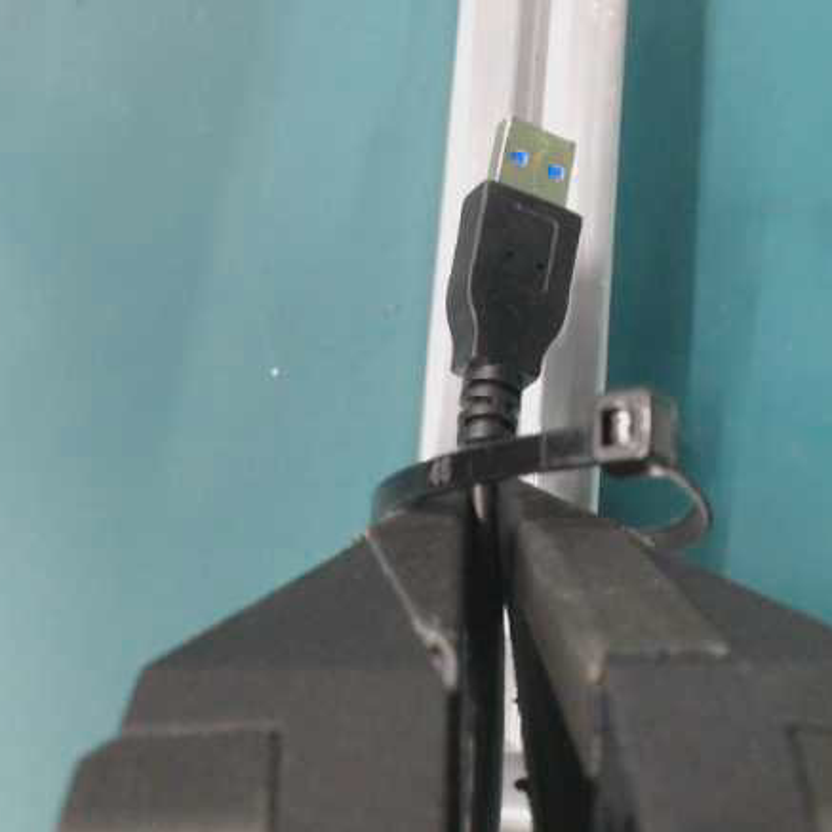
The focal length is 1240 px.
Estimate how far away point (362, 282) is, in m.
0.234
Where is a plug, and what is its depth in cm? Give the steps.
Pixel: (516, 246)
Opposite edges: (483, 440), (536, 126)
Size in pixels = √((536 - 483)² + (440 - 126)²) = 318 px
Actual size ≈ 4.4 cm
Distance = focal length · actual size / size in pixels = 1240 · 4.4 / 318 = 17.2 cm
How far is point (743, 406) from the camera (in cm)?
23.0
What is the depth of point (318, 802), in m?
0.068
